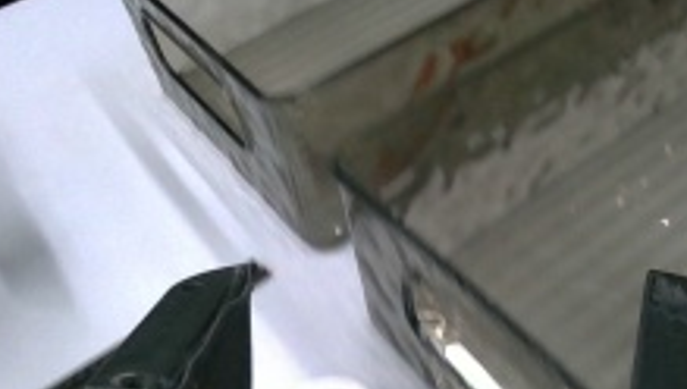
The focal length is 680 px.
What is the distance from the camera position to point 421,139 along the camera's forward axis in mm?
214

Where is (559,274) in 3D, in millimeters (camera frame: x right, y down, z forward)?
(79, 29, 245)

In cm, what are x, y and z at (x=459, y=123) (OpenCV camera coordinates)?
(3.7, -2.2, 22.0)

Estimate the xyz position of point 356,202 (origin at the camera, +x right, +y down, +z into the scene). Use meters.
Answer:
(0.004, 0.002, 0.185)

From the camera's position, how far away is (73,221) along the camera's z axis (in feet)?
1.00

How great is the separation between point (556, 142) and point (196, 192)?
0.15 m

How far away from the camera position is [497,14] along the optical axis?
9.66 inches

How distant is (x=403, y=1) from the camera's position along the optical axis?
1.248 feet

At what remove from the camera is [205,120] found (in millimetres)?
307

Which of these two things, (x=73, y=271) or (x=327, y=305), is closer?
(x=327, y=305)

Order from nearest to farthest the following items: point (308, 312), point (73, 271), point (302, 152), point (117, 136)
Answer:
point (302, 152) → point (308, 312) → point (73, 271) → point (117, 136)

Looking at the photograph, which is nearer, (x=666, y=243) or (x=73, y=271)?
(x=666, y=243)

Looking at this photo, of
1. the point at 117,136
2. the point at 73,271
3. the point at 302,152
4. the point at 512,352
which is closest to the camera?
the point at 512,352

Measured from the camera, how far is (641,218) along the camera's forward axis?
0.842 feet

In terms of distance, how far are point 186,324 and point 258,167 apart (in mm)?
190

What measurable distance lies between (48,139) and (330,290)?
17.9cm

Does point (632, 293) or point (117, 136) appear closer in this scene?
point (632, 293)

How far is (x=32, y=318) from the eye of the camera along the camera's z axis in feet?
0.89

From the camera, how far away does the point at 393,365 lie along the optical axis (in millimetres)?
229

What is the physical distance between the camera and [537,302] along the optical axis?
23.8 centimetres

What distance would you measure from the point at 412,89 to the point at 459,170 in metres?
0.03

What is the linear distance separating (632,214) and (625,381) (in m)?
0.07

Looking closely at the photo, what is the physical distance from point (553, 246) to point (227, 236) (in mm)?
131
